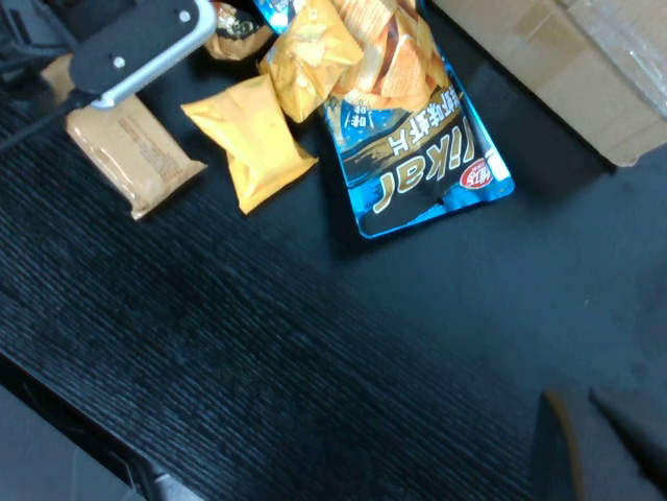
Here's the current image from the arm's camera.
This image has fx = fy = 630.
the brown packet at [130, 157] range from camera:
0.46 metres
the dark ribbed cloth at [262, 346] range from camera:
0.47 metres
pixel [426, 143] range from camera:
0.47 metres
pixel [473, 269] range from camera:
0.52 metres
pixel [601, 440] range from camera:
0.09 metres
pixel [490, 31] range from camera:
0.54 metres
